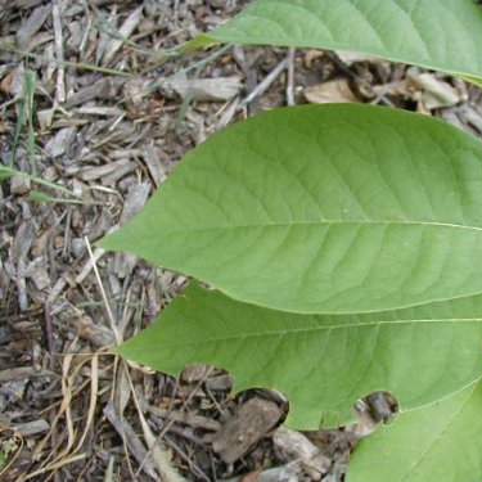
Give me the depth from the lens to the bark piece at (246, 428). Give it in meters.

0.389 m.

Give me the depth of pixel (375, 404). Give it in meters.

0.397 m.

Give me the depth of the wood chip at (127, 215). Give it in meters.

0.410 m.

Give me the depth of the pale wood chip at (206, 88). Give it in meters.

0.427 m.

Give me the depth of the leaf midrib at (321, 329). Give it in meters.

0.340 m.

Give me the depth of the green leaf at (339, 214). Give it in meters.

0.304 m.

